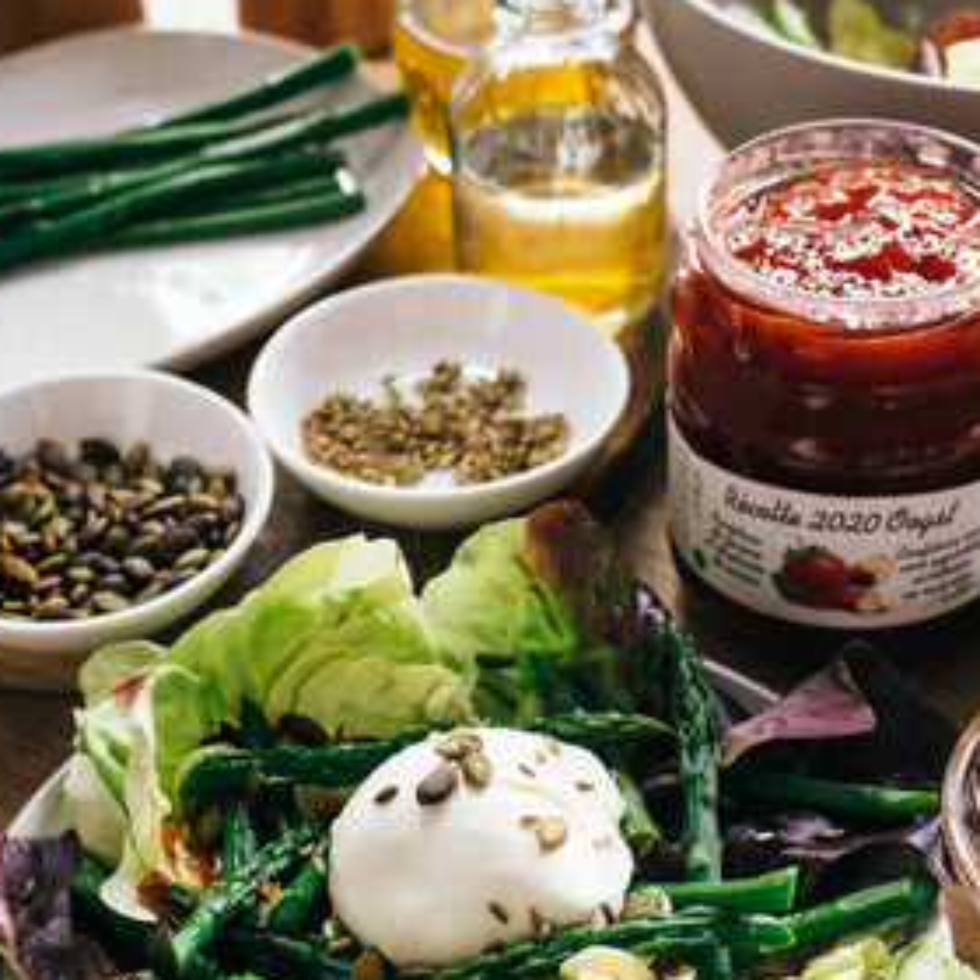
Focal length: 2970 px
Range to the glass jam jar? 23.7 inches.
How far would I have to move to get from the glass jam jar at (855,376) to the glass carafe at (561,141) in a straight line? 5.8 inches.
